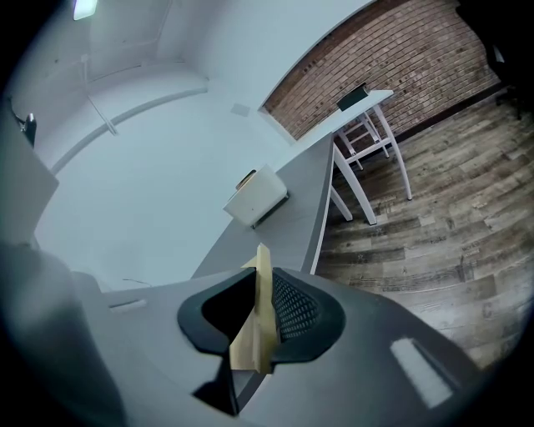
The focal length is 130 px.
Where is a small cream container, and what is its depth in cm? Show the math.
Position in the image: (254, 198)
Edges: (232, 218), (278, 176)
Apparent size = sqrt((278 - 232)^2 + (218 - 176)^2) = 62 px
Physical size ≈ 19.7 cm
Depth = focal length * physical size / apparent size = 130 * 19.7 / 62 = 41.3 cm
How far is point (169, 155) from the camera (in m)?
0.785
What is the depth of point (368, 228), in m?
0.826
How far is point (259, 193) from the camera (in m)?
0.372
